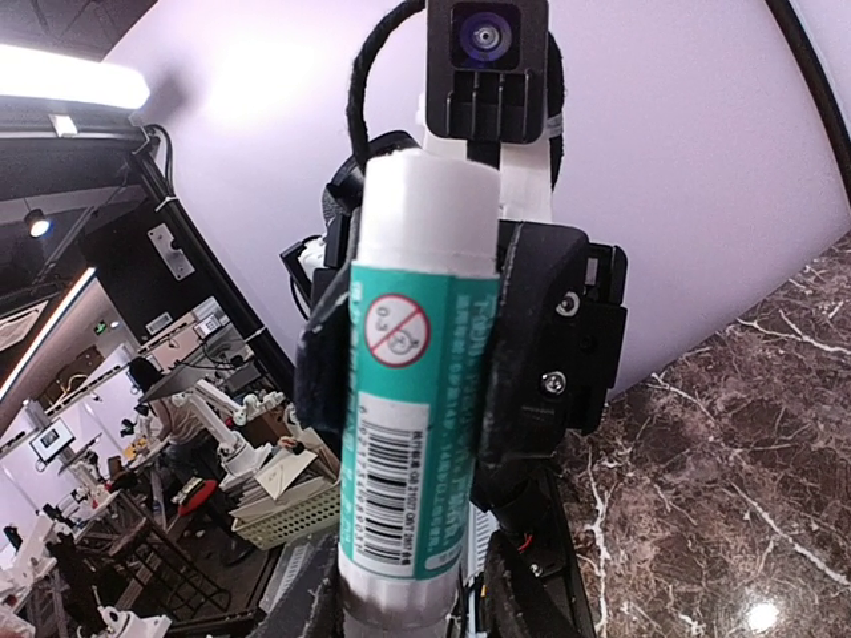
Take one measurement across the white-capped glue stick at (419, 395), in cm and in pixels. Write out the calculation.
Real span ≈ 1.9 cm
Edges: (351, 392), (480, 398)
Span in pixels = √((480 - 351)² + (398 - 392)²) = 129 px
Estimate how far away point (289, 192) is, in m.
0.62
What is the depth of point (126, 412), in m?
3.27
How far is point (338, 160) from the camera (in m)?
0.60
